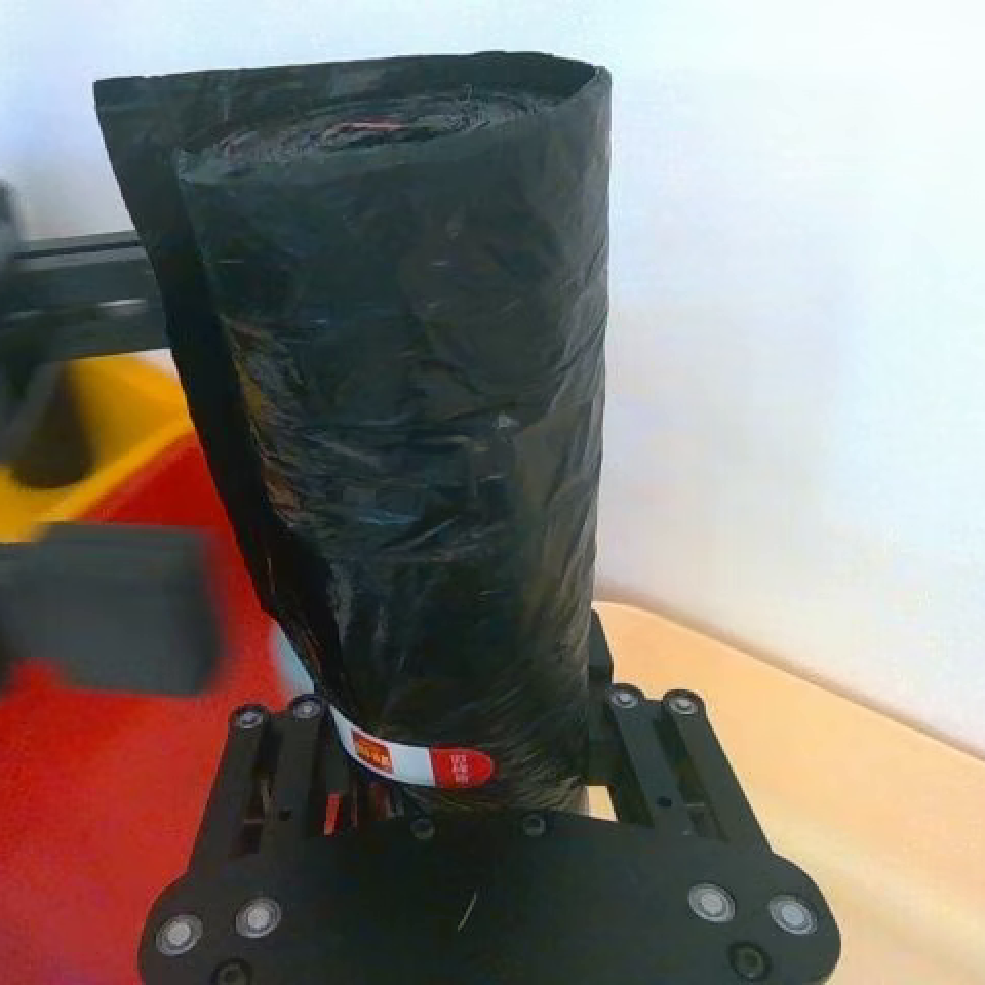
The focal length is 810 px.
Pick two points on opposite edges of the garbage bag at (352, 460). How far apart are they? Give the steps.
Real size ~ 8.7 cm
Edges: (352, 62), (352, 723)
Size in the image = 723 - 62 = 661 px
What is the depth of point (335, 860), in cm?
10.9
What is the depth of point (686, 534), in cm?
29.0
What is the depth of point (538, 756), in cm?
12.7
